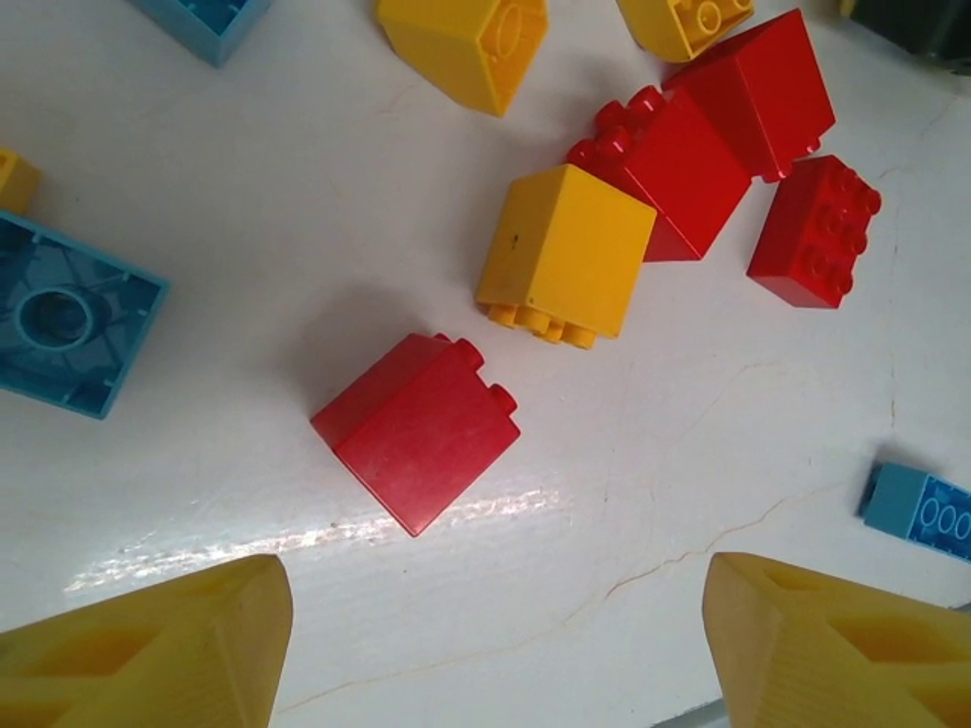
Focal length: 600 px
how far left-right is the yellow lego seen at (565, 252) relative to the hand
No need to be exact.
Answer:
Right: 18 millimeters
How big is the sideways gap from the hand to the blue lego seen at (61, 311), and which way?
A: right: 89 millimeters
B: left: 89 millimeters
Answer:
B: left: 89 millimeters
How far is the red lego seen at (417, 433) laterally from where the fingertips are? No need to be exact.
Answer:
Left: 18 millimeters
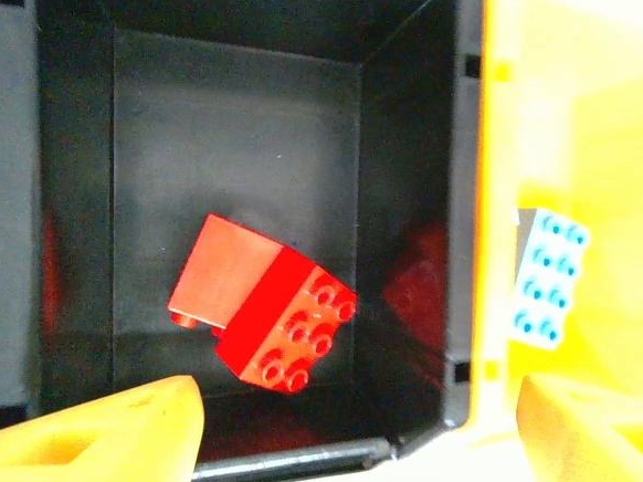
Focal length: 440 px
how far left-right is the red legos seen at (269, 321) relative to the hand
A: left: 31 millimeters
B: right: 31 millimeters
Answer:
A: left: 31 millimeters
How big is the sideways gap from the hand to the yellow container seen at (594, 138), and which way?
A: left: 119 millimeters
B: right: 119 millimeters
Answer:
B: right: 119 millimeters
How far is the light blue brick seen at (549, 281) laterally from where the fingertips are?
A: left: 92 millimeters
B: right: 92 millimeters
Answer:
B: right: 92 millimeters
